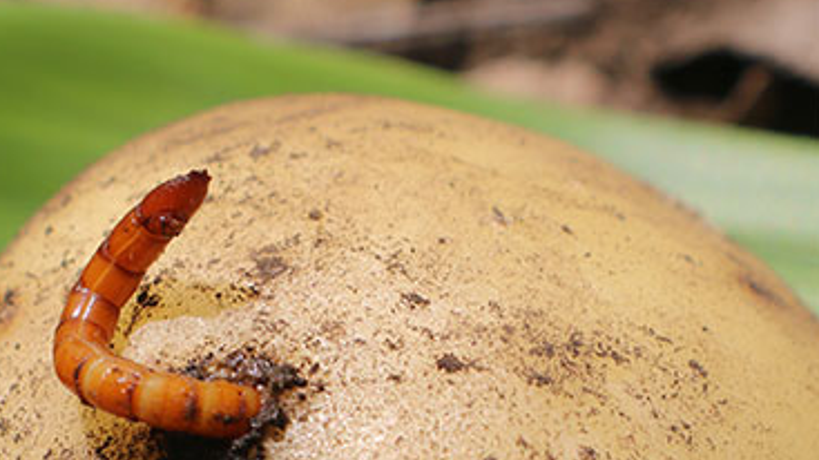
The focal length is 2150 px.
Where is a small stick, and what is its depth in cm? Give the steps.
Pixel: (451, 18)
Opposite edges: (273, 30), (594, 1)
Size in pixels = √((594 - 273)² + (30 - 1)²) = 322 px
Actual size ≈ 2.9 cm
Distance from the camera = focal length × actual size / size in pixels = 2150 × 2.9 / 322 = 19.4 cm
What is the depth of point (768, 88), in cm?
17.5
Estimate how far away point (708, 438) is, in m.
0.106
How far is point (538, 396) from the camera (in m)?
0.105
